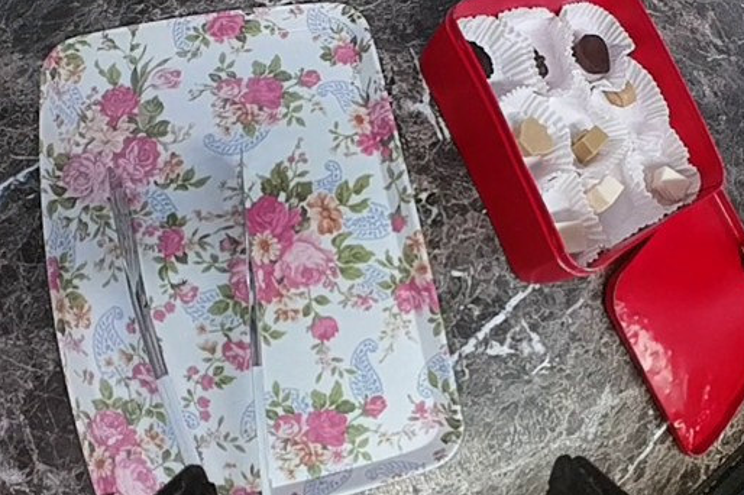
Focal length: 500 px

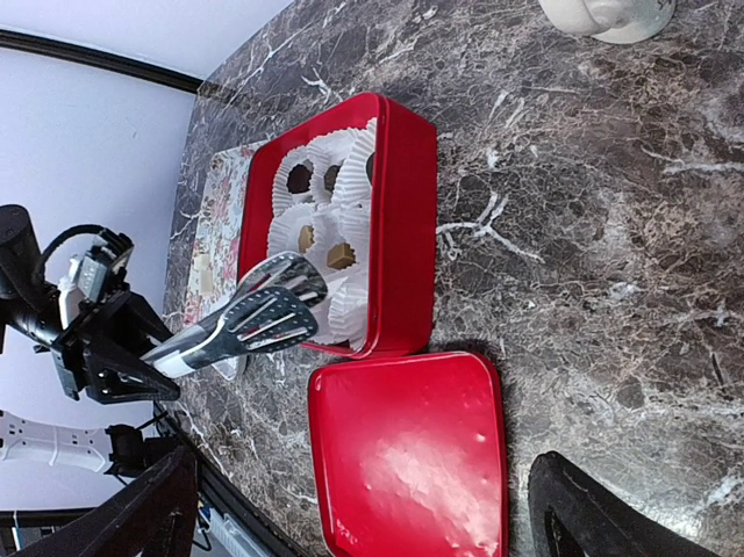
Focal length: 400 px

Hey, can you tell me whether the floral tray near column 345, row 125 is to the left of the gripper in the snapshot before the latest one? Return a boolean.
True
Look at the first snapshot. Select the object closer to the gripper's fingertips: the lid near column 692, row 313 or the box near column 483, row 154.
The box
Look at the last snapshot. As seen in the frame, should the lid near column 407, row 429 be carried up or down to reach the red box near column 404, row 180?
Up
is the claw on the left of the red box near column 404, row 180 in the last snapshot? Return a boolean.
True
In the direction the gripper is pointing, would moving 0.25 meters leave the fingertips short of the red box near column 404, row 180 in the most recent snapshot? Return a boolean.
False
